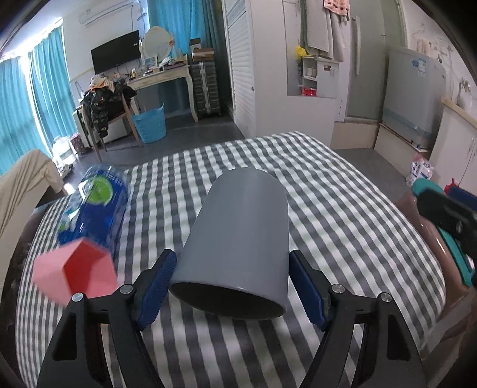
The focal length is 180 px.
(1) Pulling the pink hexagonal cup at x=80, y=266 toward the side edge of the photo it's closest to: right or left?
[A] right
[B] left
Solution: [B] left
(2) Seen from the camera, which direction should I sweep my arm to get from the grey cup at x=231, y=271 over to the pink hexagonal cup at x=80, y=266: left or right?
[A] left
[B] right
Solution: [A] left
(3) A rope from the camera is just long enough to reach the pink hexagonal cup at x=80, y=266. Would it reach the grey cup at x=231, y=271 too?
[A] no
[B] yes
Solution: [B] yes
